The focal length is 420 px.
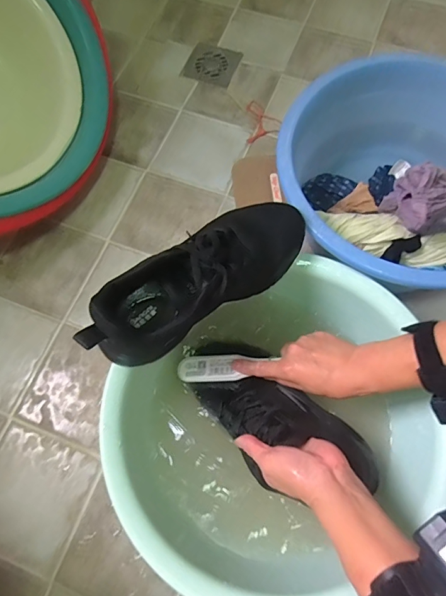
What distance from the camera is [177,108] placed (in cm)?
80.1

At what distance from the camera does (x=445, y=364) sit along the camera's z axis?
369mm

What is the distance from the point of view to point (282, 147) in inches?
22.07

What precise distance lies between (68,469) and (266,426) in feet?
0.963

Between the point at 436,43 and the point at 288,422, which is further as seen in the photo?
the point at 436,43

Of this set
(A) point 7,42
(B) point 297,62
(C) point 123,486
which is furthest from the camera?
(B) point 297,62

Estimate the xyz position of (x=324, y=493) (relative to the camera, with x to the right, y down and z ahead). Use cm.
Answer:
(9.4, 18.2, 38.8)

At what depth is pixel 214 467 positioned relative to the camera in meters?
0.506

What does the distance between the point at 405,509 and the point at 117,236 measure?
563 mm

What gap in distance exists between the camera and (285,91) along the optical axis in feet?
2.631

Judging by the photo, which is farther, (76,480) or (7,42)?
(7,42)

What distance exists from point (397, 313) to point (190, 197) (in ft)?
1.304

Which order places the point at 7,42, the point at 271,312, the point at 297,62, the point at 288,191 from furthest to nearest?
the point at 297,62, the point at 7,42, the point at 271,312, the point at 288,191

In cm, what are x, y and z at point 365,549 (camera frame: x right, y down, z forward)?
(11.9, 21.0, 34.8)

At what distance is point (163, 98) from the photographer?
808 mm

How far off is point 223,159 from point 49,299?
38.2cm

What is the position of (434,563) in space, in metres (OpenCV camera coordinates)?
(0.160, 0.201, 0.314)

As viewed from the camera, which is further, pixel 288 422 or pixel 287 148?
pixel 287 148

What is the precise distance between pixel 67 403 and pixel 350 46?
87.1cm

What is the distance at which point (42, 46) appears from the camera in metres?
0.697

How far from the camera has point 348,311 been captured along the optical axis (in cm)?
55.2

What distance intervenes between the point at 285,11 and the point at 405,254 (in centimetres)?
64.6

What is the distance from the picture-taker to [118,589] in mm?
524
